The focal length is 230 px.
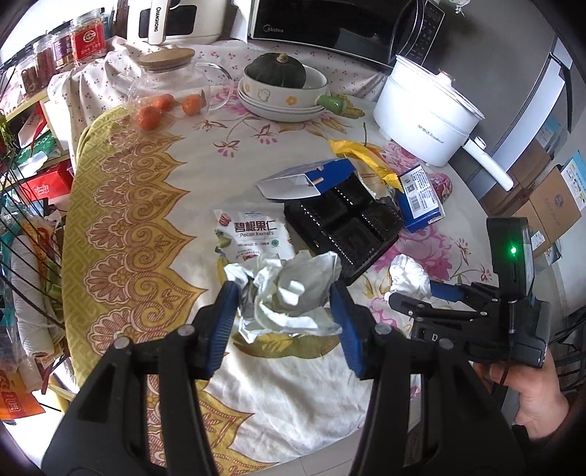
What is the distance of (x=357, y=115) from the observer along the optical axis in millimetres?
443

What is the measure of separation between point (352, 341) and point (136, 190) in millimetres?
276

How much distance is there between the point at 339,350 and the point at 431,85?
0.433m

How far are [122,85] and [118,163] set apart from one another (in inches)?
9.35

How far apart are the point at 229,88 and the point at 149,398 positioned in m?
0.517

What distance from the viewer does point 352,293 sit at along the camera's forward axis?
222mm

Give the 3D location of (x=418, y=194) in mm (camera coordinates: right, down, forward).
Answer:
(185, -49, 267)

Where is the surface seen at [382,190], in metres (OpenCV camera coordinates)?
(0.116, -0.047, 0.243)

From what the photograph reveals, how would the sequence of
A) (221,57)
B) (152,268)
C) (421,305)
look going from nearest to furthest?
(421,305) → (152,268) → (221,57)

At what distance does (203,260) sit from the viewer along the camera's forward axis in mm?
208

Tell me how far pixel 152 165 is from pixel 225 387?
0.901 feet

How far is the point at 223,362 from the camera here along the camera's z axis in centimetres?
16.2

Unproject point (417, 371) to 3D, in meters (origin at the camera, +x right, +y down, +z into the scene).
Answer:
(0.050, 0.052, 0.060)

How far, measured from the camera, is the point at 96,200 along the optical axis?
0.694 ft

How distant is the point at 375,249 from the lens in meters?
0.217

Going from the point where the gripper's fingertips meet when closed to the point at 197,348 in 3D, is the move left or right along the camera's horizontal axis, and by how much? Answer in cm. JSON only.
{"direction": "left", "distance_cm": 3.1}

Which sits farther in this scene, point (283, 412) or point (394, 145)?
point (394, 145)

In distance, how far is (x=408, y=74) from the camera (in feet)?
0.972

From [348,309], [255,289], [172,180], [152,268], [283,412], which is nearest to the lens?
[348,309]

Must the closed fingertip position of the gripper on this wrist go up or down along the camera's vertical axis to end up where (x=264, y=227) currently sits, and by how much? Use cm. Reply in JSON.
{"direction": "up", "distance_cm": 3.7}

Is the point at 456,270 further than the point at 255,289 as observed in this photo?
Yes

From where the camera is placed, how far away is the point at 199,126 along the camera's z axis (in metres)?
0.317

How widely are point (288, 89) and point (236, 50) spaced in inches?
7.53

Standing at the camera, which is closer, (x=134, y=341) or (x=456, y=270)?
(x=134, y=341)

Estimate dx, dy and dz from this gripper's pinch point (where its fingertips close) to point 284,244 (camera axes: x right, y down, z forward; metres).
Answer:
(0.001, -0.021, 0.088)

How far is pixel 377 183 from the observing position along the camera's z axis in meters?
0.243

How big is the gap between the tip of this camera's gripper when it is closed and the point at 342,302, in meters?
0.044
